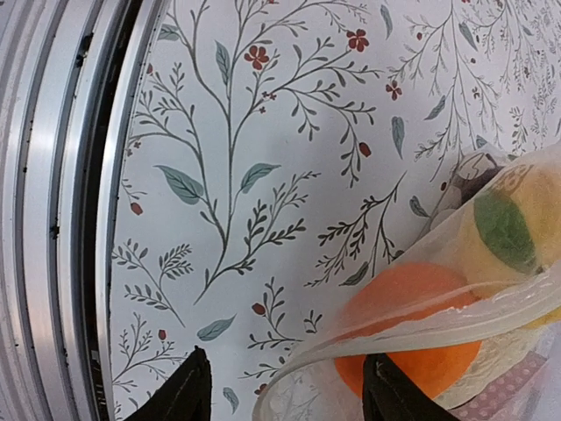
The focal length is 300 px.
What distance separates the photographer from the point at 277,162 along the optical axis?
0.611 feet

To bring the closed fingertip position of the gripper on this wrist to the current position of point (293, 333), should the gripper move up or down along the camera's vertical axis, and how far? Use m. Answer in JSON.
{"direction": "down", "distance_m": 0.039}

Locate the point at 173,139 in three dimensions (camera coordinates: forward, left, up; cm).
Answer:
(16.7, 6.5, 4.1)

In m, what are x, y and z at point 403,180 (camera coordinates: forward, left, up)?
(0.214, -0.092, 0.022)

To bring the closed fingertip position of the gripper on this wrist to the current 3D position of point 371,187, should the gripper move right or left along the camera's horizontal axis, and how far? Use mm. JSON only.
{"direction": "right", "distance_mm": 62}

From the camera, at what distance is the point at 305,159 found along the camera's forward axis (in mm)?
191

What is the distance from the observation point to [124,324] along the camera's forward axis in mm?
173

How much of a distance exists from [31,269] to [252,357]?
17.0cm

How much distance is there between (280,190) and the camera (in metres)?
0.189

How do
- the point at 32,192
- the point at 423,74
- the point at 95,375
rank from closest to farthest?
the point at 32,192, the point at 95,375, the point at 423,74

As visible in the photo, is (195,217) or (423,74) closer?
(195,217)

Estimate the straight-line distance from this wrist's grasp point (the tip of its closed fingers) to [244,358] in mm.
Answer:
124

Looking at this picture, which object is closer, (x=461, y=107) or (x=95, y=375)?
(x=95, y=375)

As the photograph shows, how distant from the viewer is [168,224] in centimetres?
17.3

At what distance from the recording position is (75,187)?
0.155 m

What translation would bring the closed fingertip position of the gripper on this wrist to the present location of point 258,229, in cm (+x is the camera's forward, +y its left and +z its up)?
(9.5, 1.6, 3.9)

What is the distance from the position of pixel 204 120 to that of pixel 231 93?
0.94 inches

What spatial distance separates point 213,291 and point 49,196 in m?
0.125

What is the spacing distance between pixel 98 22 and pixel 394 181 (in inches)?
9.33

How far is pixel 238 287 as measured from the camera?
0.191 m

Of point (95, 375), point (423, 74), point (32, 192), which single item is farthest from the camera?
point (423, 74)

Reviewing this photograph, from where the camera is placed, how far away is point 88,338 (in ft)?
0.559

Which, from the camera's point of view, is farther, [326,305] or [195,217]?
[326,305]

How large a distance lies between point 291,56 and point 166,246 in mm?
146

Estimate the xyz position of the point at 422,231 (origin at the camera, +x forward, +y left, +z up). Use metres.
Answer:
(0.225, -0.114, -0.018)

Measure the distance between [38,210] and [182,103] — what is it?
0.118m

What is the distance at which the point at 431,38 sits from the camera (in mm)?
206
